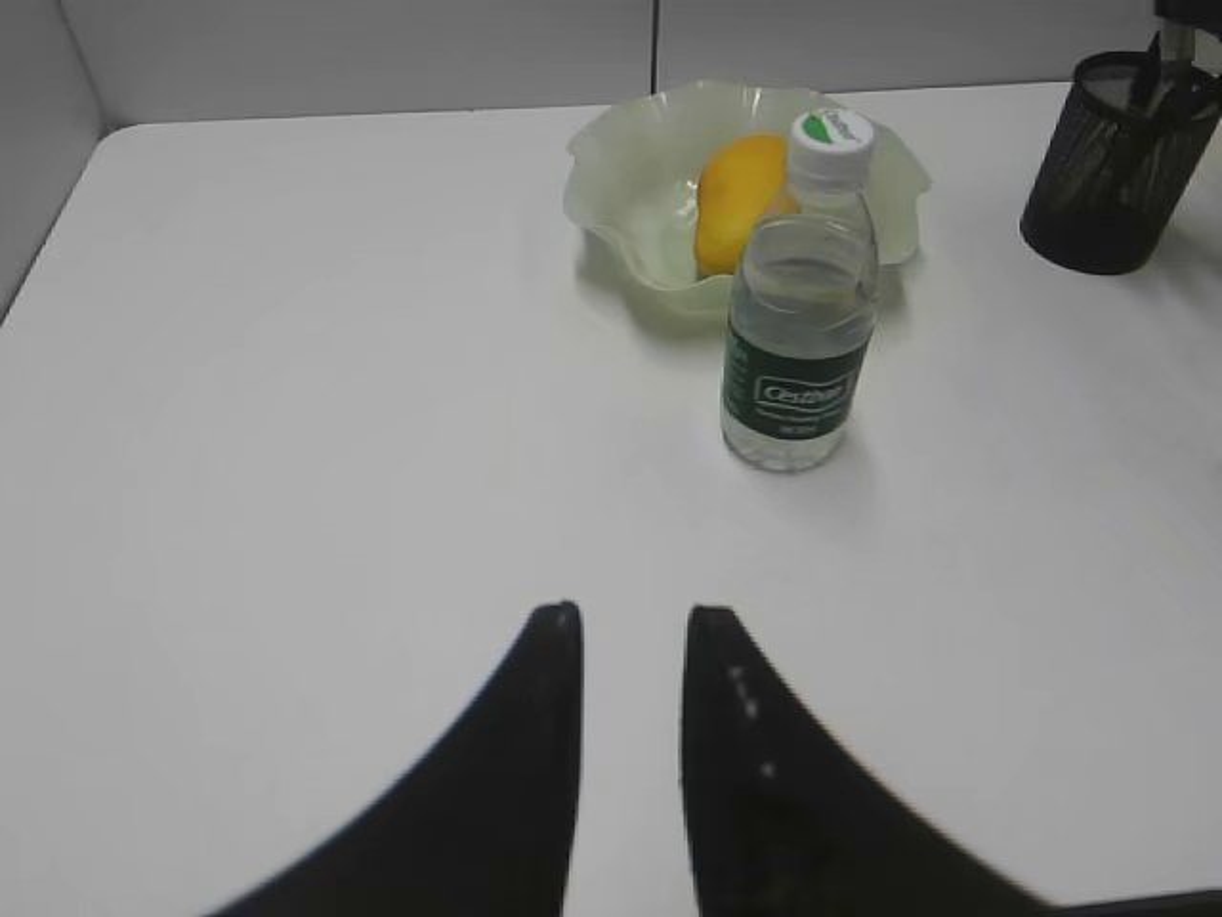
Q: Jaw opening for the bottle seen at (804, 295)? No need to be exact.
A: 6 centimetres.
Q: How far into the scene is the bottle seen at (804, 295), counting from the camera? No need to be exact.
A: 38 centimetres.
